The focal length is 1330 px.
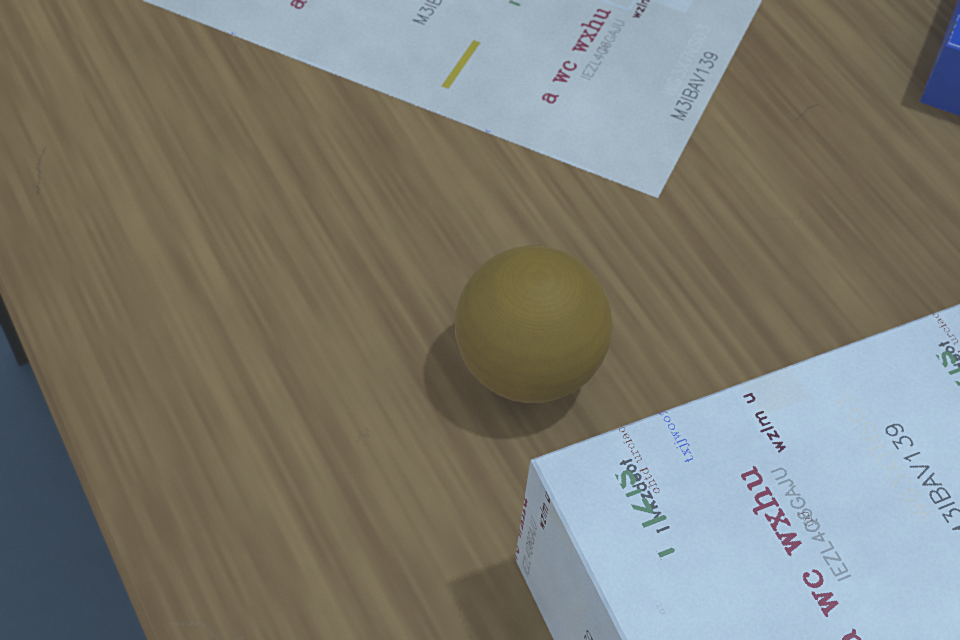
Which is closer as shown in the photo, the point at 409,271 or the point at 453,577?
the point at 453,577

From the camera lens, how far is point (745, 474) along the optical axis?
0.987 ft

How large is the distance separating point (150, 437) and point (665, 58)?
0.215 meters

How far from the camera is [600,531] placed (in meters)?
0.291

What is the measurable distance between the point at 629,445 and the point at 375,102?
0.179m

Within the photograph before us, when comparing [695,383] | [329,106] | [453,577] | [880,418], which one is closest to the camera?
[880,418]

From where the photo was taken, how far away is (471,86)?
442 millimetres

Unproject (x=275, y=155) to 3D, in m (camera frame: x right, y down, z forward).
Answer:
(-0.065, -0.052, 0.421)

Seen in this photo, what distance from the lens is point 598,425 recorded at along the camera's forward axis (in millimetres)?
370

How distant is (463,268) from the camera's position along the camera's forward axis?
1.309 feet

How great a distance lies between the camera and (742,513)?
29.5 cm

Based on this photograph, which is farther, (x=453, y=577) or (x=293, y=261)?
(x=293, y=261)

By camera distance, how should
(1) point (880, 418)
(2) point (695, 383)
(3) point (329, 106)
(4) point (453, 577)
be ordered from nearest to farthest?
(1) point (880, 418) → (4) point (453, 577) → (2) point (695, 383) → (3) point (329, 106)

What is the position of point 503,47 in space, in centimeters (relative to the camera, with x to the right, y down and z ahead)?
(0.8, -9.3, 45.3)

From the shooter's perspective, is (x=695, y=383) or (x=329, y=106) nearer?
(x=695, y=383)

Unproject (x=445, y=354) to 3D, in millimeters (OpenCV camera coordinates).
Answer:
(-10, 10, 381)

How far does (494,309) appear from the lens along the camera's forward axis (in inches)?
13.55

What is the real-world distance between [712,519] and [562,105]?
186 mm

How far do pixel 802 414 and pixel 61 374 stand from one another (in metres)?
0.201

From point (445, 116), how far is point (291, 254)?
0.074 meters

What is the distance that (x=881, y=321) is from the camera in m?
0.395

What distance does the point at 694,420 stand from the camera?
30.9 centimetres

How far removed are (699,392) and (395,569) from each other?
0.331ft
